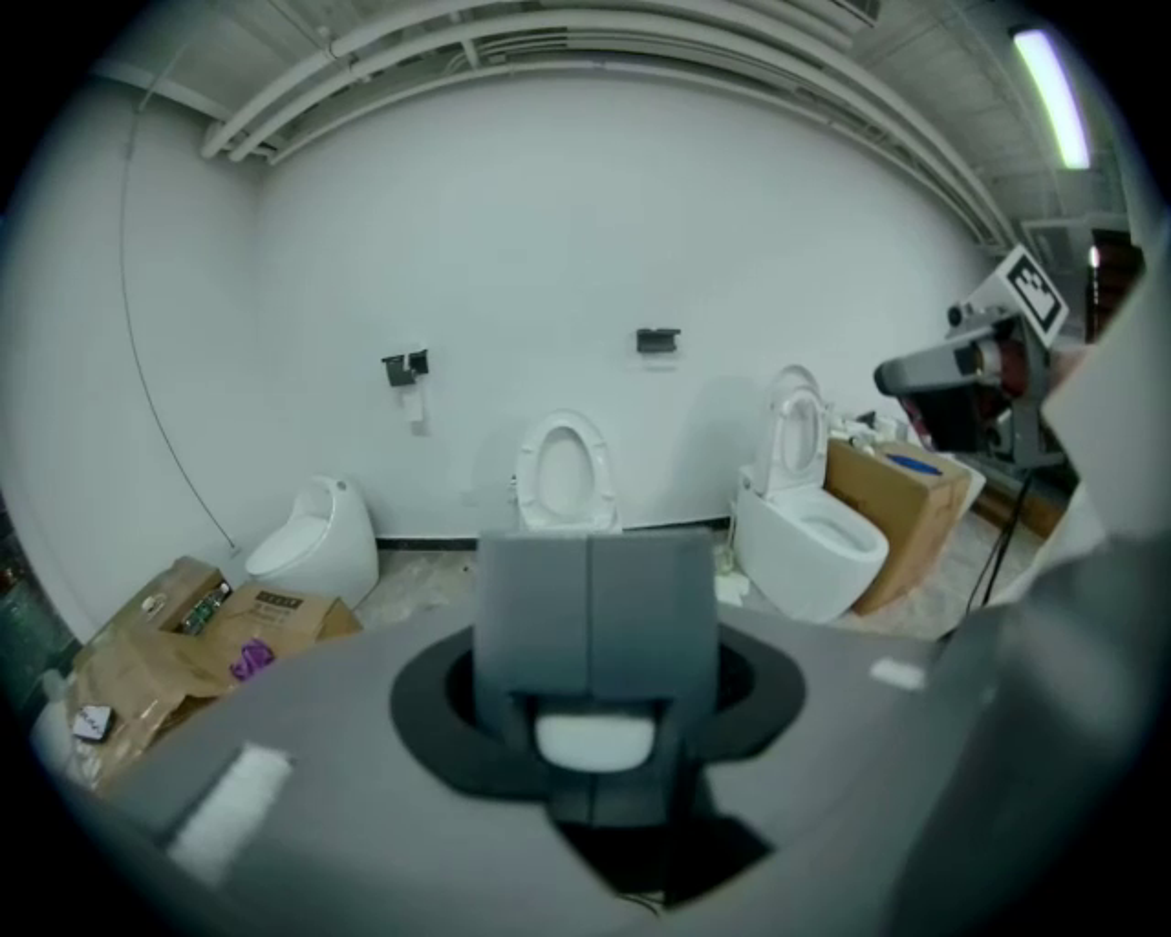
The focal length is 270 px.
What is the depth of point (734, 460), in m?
1.35
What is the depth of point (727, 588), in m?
1.10
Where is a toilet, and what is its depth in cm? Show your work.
Pixel: (562, 460)
Edge pixels: (516, 471), (610, 471)
Apparent size = 610 - 516 = 94 px
Real size ≈ 32.0 cm
Distance from the camera = focal length · real size / apparent size = 270 · 32.0 / 94 = 91.9 cm
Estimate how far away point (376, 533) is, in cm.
139.2
